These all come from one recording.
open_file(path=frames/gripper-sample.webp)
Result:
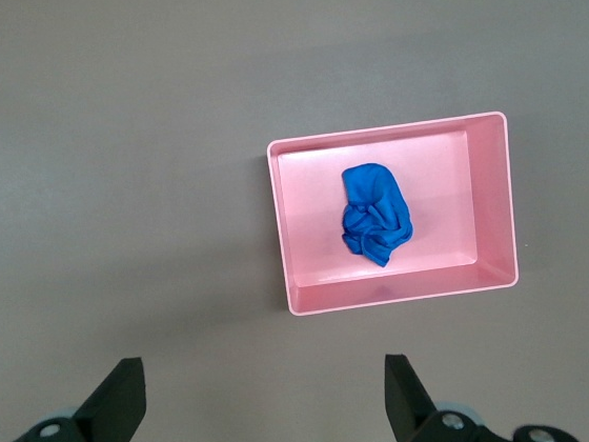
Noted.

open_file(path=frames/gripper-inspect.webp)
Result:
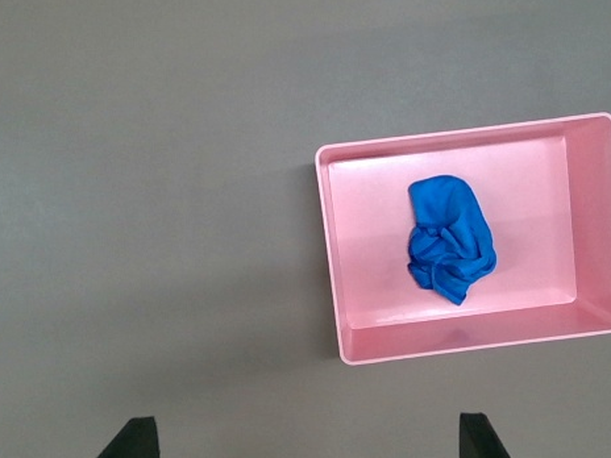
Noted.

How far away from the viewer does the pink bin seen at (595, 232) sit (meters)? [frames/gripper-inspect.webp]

0.566 meters

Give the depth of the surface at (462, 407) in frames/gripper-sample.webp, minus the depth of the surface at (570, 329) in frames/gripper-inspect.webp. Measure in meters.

0.133 meters

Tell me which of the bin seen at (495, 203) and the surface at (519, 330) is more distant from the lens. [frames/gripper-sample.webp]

the surface at (519, 330)

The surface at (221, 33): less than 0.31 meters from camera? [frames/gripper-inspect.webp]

no

